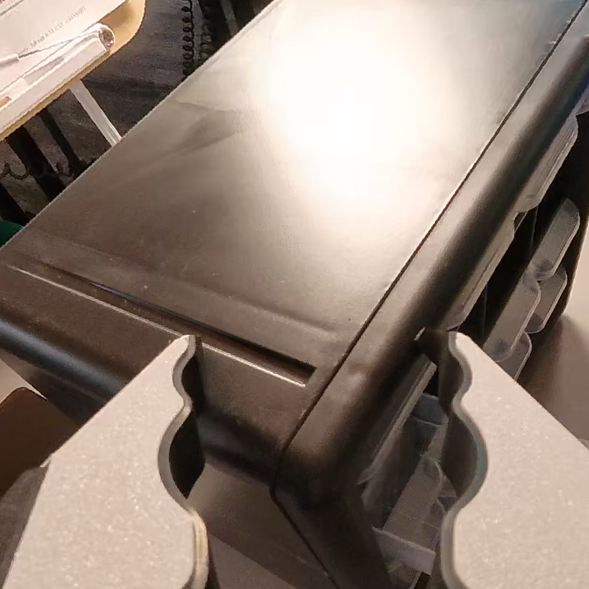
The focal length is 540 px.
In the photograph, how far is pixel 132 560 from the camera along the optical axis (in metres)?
0.071

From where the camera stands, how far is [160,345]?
6.31 inches

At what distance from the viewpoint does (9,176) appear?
2515 millimetres

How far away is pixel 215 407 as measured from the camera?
14.1cm

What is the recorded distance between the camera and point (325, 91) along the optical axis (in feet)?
0.756

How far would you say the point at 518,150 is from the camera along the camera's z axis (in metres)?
0.182

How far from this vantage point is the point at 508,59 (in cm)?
21.4

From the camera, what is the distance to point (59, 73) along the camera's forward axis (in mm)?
456

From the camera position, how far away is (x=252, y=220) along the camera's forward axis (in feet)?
0.616
